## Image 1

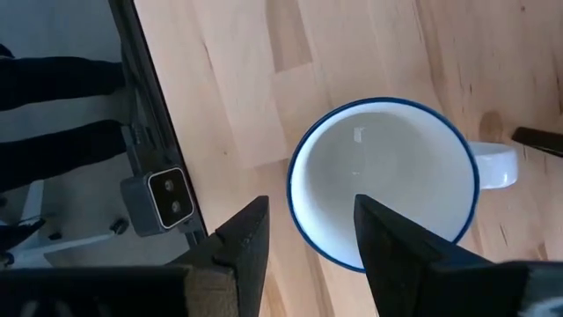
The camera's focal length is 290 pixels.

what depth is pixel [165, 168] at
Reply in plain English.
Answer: Pixel [165, 168] has a depth from the camera of 23.6 cm.
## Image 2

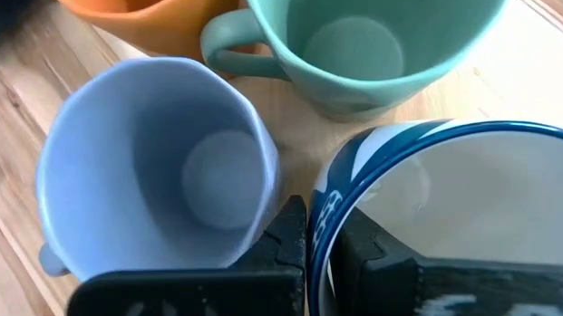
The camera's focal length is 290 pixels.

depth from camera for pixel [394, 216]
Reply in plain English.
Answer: Pixel [394, 216] is at a depth of 12.1 cm.
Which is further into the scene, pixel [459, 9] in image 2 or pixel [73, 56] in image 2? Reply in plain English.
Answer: Of pixel [459, 9] in image 2 and pixel [73, 56] in image 2, the one farther from the camera is pixel [73, 56] in image 2.
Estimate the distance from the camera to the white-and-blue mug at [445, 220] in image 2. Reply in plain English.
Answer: The white-and-blue mug at [445, 220] in image 2 has a depth from the camera of 11.7 cm.
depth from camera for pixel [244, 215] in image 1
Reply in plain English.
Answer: The z-distance from the camera to pixel [244, 215] in image 1 is 8.5 cm.
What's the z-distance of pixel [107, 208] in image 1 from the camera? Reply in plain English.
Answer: The estimated depth of pixel [107, 208] in image 1 from the camera is 123.0 cm.
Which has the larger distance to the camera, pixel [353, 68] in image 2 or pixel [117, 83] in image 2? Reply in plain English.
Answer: Between pixel [353, 68] in image 2 and pixel [117, 83] in image 2, the more distant from the lens is pixel [353, 68] in image 2.
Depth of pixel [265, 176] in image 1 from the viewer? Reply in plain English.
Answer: The distance from the camera to pixel [265, 176] in image 1 comes out to 24.7 cm.
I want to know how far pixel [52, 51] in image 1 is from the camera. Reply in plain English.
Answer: Looking through the camera, pixel [52, 51] in image 1 is about 124.3 cm away.
